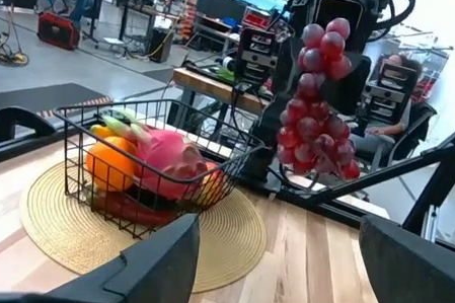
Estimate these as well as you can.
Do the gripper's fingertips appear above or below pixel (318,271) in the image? The gripper's fingertips appear above pixel (318,271) in the image.
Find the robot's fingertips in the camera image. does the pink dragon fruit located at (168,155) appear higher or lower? In the camera image, the pink dragon fruit located at (168,155) appears higher than the robot's fingertips.
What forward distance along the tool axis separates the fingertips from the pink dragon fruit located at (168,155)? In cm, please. 31.5 centimetres along the approach axis.
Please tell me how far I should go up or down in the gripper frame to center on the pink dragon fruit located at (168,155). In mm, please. Move 69 millimetres down.
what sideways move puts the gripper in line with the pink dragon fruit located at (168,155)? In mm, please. 126 millimetres to the left, roughly.
